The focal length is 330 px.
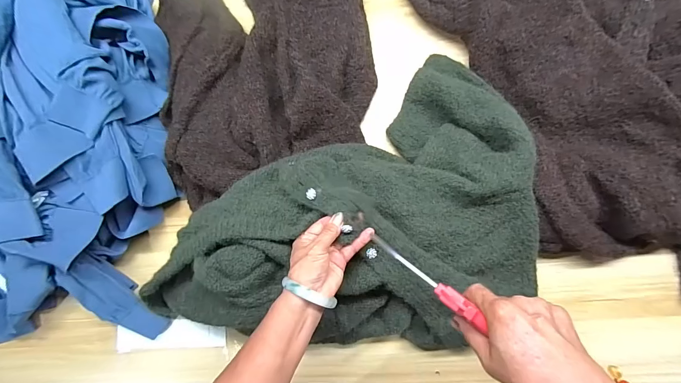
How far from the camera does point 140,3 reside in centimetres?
57.4

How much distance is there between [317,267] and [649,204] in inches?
17.64

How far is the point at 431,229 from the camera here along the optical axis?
1.473 feet

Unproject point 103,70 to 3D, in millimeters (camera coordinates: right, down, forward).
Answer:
(-349, -179, 482)

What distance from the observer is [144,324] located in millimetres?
523

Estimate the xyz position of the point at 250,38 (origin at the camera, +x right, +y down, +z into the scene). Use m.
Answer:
(-0.142, -0.243, 0.516)

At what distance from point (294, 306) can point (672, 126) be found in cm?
54.0

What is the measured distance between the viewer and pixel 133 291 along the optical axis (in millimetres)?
543

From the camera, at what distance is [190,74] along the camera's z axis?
52.4 centimetres

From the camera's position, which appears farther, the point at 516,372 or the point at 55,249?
the point at 55,249

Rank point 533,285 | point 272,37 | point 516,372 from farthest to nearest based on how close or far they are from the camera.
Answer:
point 272,37 → point 533,285 → point 516,372

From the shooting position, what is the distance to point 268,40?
53.0 centimetres

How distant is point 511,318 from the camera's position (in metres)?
0.288

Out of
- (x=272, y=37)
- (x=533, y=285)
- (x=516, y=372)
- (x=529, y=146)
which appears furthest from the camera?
(x=272, y=37)

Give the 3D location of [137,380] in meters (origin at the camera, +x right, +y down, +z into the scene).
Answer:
(-0.396, 0.369, 0.637)

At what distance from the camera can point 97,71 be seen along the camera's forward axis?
47.5cm

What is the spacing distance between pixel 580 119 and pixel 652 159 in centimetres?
10.3

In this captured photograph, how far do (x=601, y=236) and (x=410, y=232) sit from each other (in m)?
0.277

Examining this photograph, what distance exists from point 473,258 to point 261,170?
1.073 ft

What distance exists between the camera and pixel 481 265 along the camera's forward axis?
464 millimetres

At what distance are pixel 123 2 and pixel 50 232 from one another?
1.276 ft

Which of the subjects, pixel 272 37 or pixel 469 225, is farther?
pixel 272 37

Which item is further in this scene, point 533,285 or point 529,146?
point 533,285
